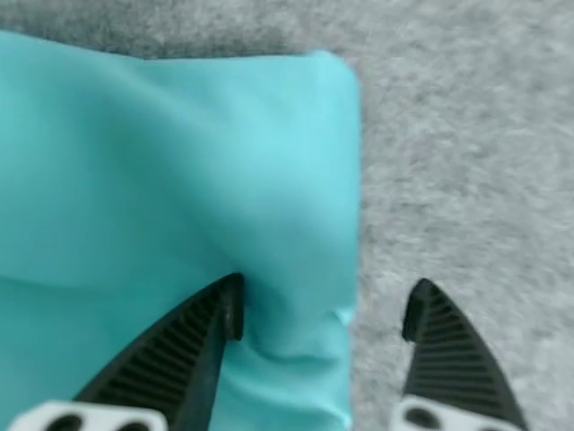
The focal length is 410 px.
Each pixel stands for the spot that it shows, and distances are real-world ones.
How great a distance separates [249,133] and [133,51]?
6.9 centimetres

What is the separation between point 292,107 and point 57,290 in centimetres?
10.3

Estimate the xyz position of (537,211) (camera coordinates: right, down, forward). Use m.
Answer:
(0.096, 0.000, 0.153)

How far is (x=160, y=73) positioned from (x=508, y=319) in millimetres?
154

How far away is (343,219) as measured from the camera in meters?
0.15

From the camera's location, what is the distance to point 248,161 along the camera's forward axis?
138 millimetres

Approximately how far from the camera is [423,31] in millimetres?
160

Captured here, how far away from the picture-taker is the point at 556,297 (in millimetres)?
150

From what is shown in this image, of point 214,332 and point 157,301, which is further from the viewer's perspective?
point 157,301

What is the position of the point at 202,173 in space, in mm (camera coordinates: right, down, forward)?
(-26, -13, 135)

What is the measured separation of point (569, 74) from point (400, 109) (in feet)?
0.21

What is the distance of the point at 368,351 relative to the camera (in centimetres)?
15.1

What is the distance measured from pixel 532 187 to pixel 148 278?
0.14 m

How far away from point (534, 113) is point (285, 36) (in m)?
0.10

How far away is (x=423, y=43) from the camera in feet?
0.52

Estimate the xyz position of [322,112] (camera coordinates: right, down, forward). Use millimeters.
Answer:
(15, -37, 151)

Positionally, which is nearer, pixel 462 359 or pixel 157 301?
pixel 462 359

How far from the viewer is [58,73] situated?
145 mm

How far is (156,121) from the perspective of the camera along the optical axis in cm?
13.7

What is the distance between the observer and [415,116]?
0.16 meters

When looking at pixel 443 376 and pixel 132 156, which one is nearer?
pixel 443 376
